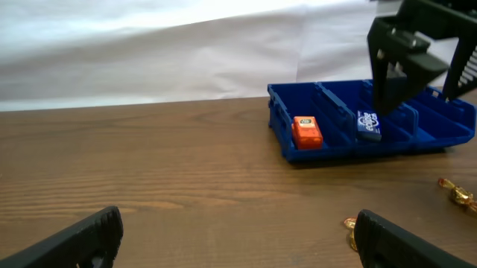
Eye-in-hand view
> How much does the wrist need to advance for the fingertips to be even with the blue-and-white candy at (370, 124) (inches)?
11.9 inches
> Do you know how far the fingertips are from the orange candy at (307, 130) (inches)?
12.5 inches
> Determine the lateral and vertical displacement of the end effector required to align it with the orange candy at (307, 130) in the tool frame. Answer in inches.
right: 4.0 inches and down: 3.7 inches
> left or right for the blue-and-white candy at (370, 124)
right
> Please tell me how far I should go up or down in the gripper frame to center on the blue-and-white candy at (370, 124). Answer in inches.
down: 3.4 inches
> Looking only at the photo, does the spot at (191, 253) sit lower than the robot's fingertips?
yes
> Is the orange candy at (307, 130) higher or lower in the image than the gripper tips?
higher
